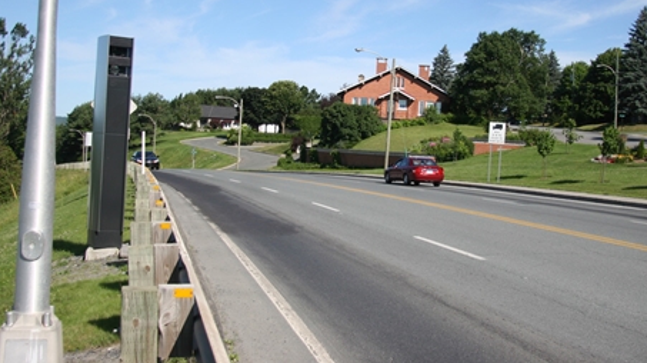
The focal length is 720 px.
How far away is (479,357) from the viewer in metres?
6.33

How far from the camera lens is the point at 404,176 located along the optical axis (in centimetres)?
3466

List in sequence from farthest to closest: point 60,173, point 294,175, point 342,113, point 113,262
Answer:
point 342,113 → point 60,173 → point 294,175 → point 113,262

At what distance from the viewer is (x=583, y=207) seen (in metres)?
21.9

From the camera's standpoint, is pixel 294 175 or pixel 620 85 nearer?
pixel 294 175

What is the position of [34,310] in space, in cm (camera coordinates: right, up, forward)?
(-198, -89, 507)

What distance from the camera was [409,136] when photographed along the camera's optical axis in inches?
2932

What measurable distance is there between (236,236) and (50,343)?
9.70 m

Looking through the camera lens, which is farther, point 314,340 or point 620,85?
point 620,85

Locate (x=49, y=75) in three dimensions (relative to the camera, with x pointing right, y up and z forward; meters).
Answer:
(-1.92, 0.75, 5.12)

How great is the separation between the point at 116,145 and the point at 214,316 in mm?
4956

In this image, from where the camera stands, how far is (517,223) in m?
16.3

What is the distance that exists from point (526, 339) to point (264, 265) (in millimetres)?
5263

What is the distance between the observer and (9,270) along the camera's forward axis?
494 inches

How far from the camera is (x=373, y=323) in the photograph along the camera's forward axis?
7.61m

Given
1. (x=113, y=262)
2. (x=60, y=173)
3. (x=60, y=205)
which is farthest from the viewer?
(x=60, y=173)

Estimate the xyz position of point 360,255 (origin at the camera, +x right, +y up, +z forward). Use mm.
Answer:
(622, -1226, 12067)

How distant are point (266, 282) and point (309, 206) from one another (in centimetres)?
1110

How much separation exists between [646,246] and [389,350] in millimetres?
8096

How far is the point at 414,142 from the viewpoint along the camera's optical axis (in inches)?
2788

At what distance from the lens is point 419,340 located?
22.6 ft

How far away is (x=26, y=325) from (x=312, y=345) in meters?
2.71
